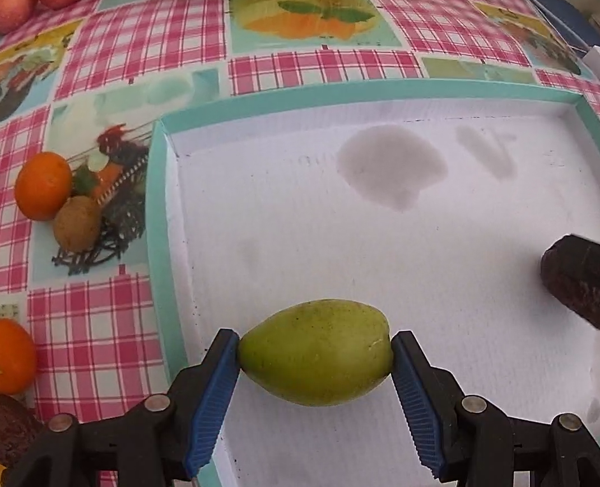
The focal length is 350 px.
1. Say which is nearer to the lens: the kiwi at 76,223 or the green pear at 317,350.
green pear
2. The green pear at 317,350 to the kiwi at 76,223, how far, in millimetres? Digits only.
117
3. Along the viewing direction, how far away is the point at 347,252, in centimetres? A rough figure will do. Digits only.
15
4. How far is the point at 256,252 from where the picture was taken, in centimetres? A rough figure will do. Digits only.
15
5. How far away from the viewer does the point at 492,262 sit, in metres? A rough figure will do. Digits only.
0.16
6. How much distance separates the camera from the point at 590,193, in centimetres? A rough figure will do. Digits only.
18
